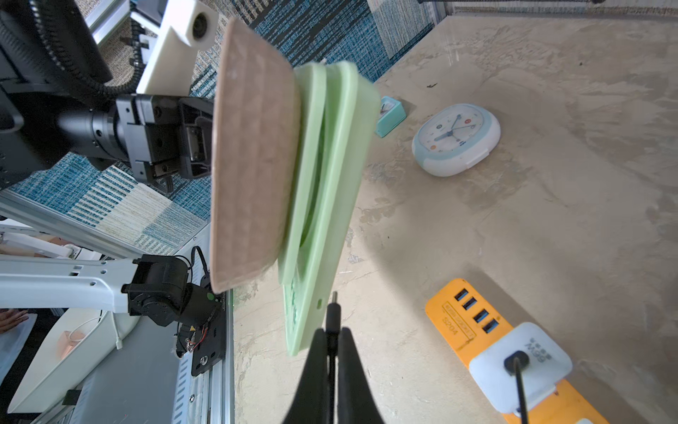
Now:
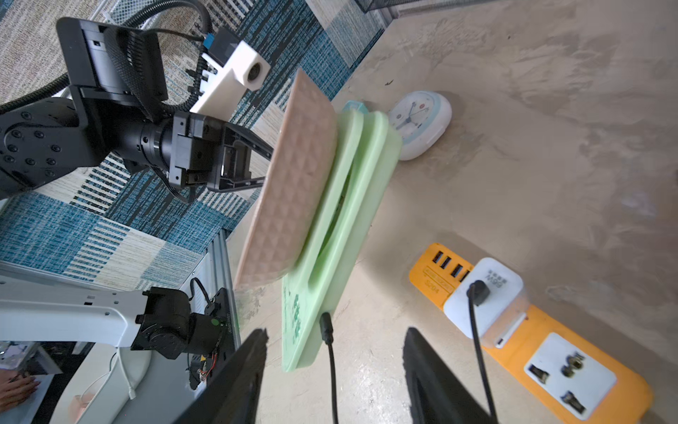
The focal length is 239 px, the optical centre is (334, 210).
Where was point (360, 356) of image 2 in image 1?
hidden
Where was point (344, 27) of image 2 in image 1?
[392, 14]
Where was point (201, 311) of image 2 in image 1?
[198, 281]
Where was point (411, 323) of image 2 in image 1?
[416, 354]
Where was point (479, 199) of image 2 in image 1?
[515, 239]
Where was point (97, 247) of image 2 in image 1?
[103, 194]
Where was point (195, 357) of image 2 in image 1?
[184, 325]
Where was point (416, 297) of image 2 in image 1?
[427, 328]
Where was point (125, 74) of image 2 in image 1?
moved
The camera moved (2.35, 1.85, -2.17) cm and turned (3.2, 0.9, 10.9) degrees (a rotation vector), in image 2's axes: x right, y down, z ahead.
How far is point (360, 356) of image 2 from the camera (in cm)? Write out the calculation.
Same point in image 1: hidden, so can't triangulate
Depth ~ 28.1 cm
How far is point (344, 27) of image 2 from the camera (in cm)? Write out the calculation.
Same point in image 1: (392, 14)
Lens distortion: small, but non-square pixels can throw off triangulation
Depth ~ 62.4 cm
